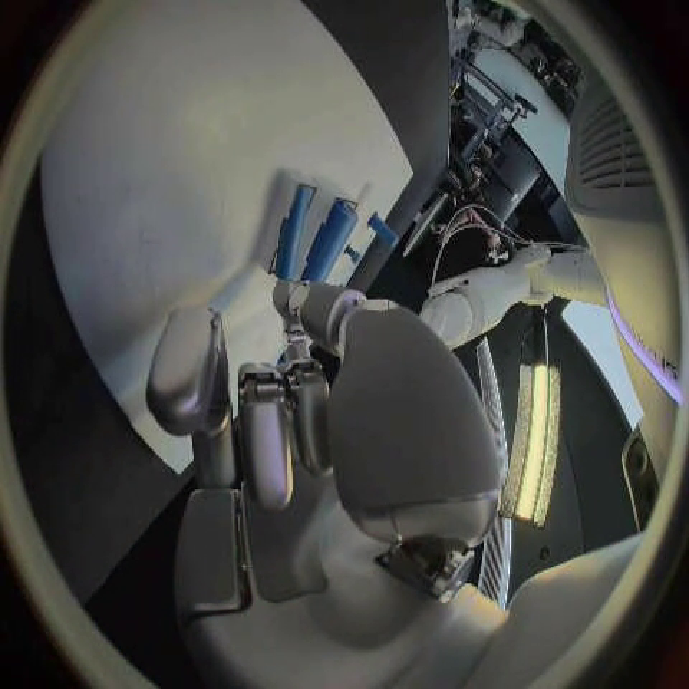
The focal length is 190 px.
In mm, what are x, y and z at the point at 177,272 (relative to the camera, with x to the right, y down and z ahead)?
(-80, -29, 73)

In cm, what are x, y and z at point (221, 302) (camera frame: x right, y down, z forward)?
(-8.1, -2.3, 11.7)

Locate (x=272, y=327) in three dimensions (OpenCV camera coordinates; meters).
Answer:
(-0.078, -0.015, 0.216)

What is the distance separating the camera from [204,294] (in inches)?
3.90

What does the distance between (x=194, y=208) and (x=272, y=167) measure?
44mm

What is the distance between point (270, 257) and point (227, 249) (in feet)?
0.11

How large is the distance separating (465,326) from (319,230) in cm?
32.0

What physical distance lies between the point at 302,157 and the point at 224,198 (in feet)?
0.17

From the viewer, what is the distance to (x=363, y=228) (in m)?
0.25

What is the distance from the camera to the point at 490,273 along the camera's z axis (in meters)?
0.35

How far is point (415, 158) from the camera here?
8.91 inches

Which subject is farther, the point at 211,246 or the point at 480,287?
the point at 480,287

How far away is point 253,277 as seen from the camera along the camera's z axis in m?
0.13

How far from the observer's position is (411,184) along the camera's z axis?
0.30 m

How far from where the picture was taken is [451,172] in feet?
1.57

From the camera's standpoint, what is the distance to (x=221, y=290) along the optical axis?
4.36 inches

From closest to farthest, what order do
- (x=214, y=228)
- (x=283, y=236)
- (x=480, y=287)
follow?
(x=214, y=228) < (x=283, y=236) < (x=480, y=287)

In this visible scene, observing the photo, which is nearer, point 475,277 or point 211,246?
point 211,246

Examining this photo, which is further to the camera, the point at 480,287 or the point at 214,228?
the point at 480,287

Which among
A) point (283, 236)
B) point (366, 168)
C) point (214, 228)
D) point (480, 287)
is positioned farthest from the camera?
point (480, 287)

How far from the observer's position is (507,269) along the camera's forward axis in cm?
35.7

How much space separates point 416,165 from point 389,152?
138mm
